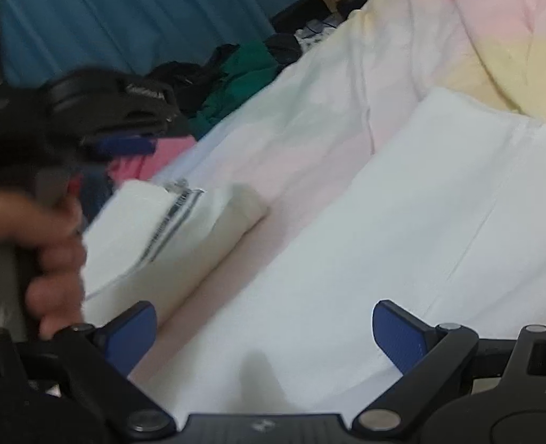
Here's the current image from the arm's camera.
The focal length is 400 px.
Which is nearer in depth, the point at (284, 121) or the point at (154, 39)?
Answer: The point at (284, 121)
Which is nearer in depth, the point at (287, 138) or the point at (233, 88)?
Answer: The point at (287, 138)
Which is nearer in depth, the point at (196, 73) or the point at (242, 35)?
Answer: The point at (196, 73)
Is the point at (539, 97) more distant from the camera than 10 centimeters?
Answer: Yes
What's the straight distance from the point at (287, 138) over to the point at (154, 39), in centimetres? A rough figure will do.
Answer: 126 centimeters
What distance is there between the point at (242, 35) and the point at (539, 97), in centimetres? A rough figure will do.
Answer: 144 centimeters
